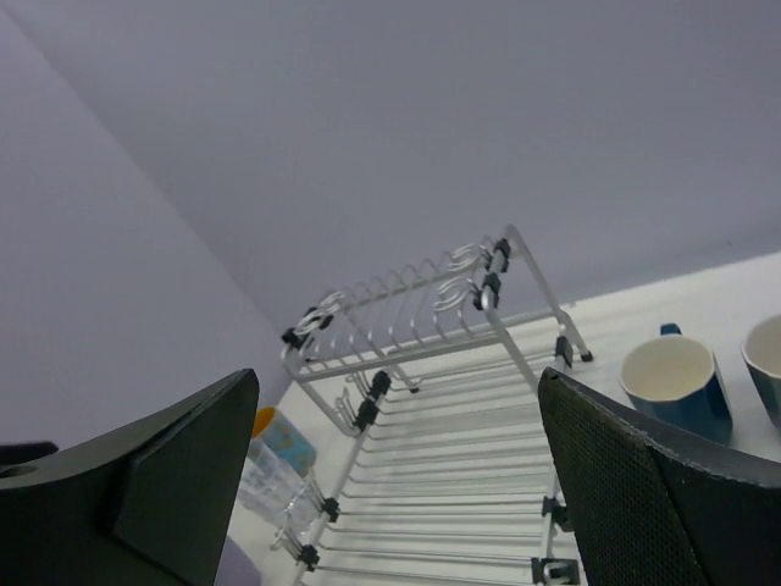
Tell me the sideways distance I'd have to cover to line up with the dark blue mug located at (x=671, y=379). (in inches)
right: 9.7 inches

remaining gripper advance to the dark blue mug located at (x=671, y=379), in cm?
13.9 centimetres

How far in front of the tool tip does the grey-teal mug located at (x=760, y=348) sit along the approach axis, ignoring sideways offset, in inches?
5.7 inches

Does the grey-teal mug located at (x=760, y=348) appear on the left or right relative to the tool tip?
right

